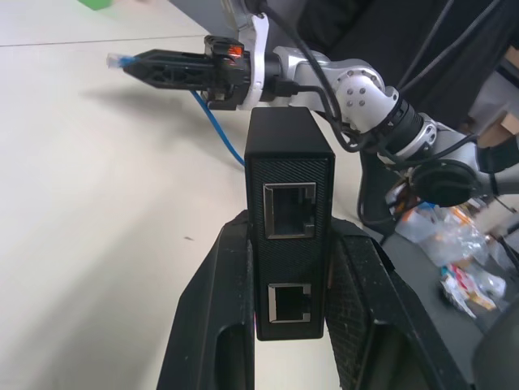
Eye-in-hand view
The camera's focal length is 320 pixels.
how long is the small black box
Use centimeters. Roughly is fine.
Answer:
7 centimetres
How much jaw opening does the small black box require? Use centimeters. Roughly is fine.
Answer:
2 centimetres
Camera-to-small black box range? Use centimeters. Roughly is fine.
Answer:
8 centimetres
